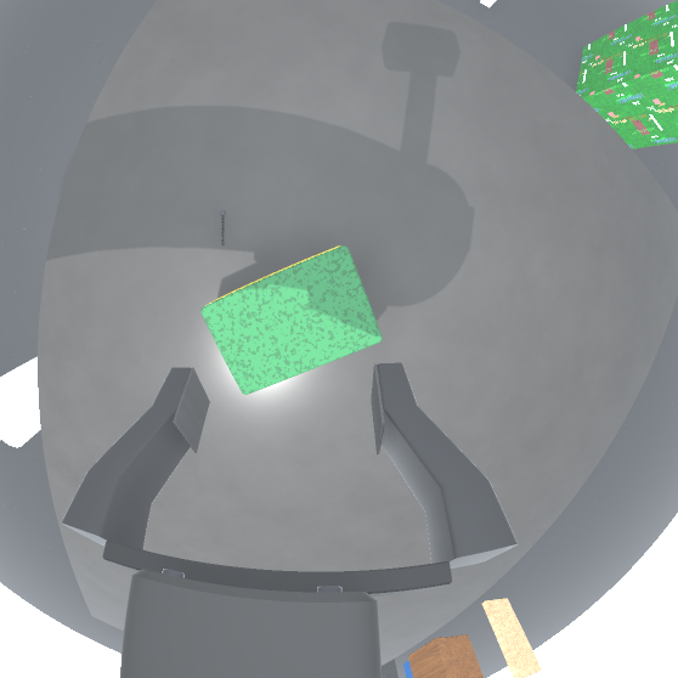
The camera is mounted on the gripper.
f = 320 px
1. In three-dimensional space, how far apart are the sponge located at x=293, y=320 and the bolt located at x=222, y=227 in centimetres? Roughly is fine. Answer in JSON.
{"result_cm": 9}
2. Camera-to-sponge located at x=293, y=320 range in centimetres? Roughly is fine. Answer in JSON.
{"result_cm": 21}
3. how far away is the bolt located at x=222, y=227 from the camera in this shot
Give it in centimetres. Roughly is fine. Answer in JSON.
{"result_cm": 23}
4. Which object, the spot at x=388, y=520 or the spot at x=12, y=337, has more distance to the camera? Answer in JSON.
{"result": "spot at x=12, y=337"}
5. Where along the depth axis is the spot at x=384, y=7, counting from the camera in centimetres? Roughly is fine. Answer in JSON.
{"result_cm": 18}
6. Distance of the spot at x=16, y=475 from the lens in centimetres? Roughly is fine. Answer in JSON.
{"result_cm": 100}
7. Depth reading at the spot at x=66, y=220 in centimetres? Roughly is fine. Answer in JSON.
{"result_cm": 21}
